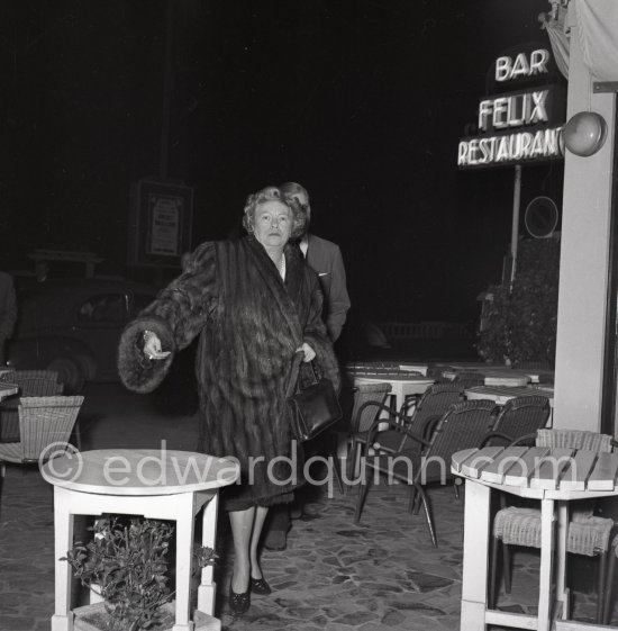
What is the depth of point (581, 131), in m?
4.441
